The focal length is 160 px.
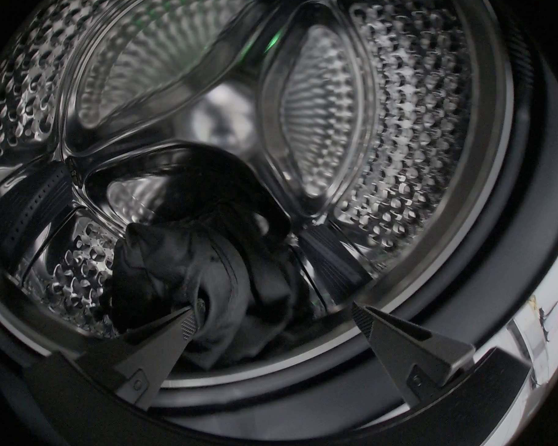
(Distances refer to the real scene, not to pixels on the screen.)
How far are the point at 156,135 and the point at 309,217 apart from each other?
0.289 m

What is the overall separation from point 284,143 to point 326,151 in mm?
84

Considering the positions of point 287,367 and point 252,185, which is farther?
point 252,185

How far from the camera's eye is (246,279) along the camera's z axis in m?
0.131

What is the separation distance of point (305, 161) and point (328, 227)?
138 millimetres

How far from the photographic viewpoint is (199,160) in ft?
0.625

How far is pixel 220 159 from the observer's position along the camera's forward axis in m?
0.197

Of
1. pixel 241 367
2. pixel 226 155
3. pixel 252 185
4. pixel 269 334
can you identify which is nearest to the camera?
pixel 241 367

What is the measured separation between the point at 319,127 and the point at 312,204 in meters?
0.145

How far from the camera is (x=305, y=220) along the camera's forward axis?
1.044 ft

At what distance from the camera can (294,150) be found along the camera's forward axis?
0.230 metres

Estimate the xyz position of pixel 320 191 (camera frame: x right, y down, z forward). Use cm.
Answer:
(8.1, -6.1, 30.5)

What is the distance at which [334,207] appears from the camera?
31.9 cm

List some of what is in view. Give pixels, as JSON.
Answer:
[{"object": "drum", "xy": [409, 114]}, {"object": "dark garment", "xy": [195, 280]}]

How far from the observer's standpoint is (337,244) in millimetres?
260

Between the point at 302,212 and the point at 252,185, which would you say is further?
the point at 302,212

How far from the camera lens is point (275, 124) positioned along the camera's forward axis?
0.630 feet

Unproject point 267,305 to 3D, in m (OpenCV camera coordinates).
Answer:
(-0.010, 0.075, 0.135)
